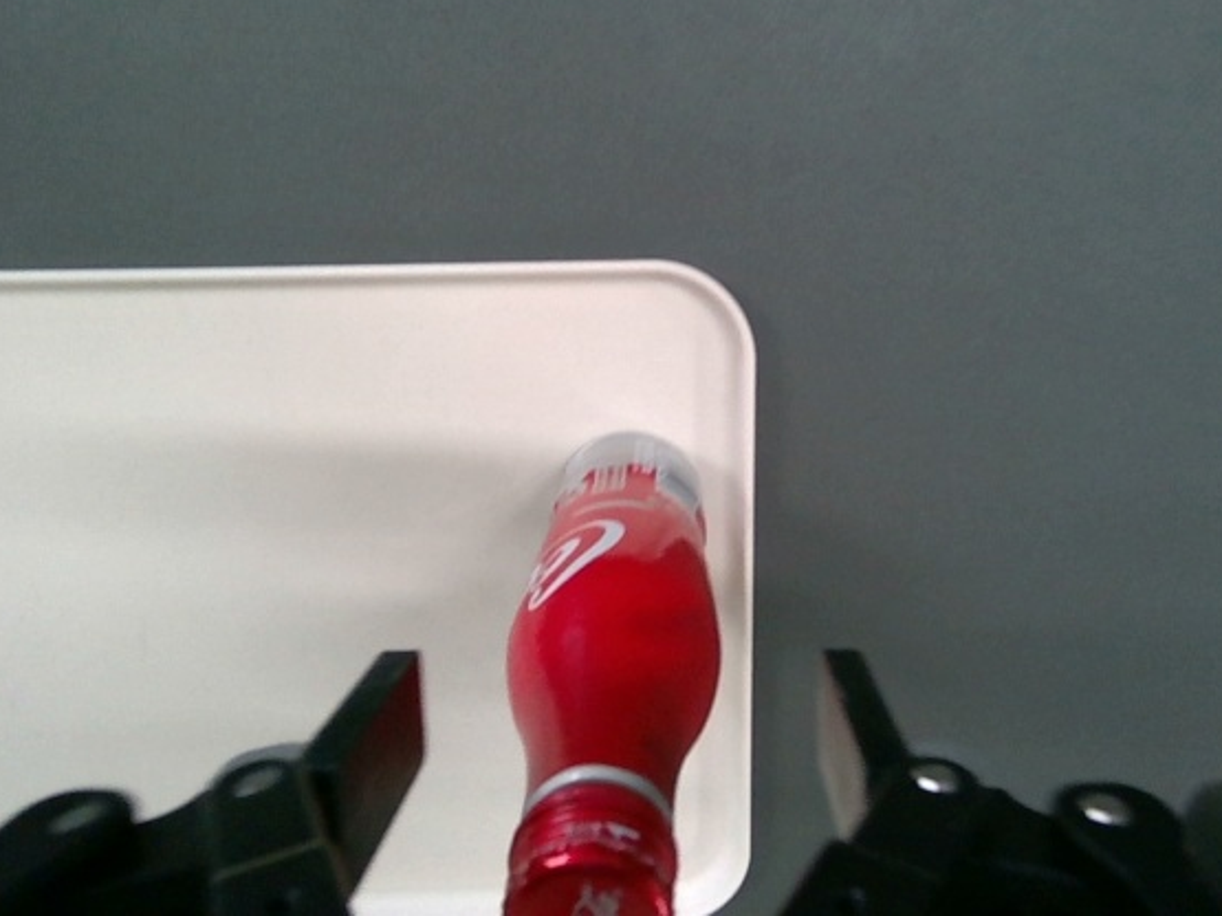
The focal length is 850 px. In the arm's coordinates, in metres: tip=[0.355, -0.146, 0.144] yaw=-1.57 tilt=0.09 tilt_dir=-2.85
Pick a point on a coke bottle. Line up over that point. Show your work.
Coke bottle: pixel (613, 646)
Where the gripper would land: (616, 597)
Offset right in the picture ~ 0.000 m
Offset up in the picture ~ -0.004 m
Picture right, in the arm's axes = (cos(yaw), sin(yaw)) = (cos(-1.57), sin(-1.57)) = (0.001, -1.000)
Picture up, in the arm's axes = (-sin(yaw), cos(yaw)) = (1.000, 0.001)
Move = offset right * picture right + offset up * picture up = 0.000 * (0.001, -1.000) + (-0.004) * (1.000, 0.001) = (-0.004, 0.000) m
Target = tip + move = (0.355, -0.146) + (-0.004, 0.000) = (0.351, -0.146) m
Length of the move = sqrt((-0.004)**2 + 0.000**2) = 0.004 m
Lined up before moving (within 0.02 m)? 0.004 < 0.02, so yes
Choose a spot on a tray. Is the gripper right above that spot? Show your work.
Tray: pixel (236, 485)
Where the gripper would land: (616, 597)
Offset right in the picture ~ -0.140 m
Offset up in the picture ~ -0.010 m, after correcting for the viewing angle (in raw pixels, the point is above the landing spot)
Picture right, in the arm's axes = (cos(yaw), sin(yaw)) = (cos(-1.57), sin(-1.57)) = (0.001, -1.000)
Picture up, in the arm's axes = (-sin(yaw), cos(yaw)) = (1.000, 0.001)
Move = offset right * picture right + offset up * picture up = -0.140 * (0.001, -1.000) + (-0.010) * (1.000, 0.001) = (-0.010, 0.140) m
Target = tip + move = (0.355, -0.146) + (-0.010, 0.140) = (0.345, -0.006) m
Length of the move = sqrt((-0.010)**2 + 0.140**2) = 0.140 m
Lined up (within 0.02 m)? 0.140 >= 0.02, so no
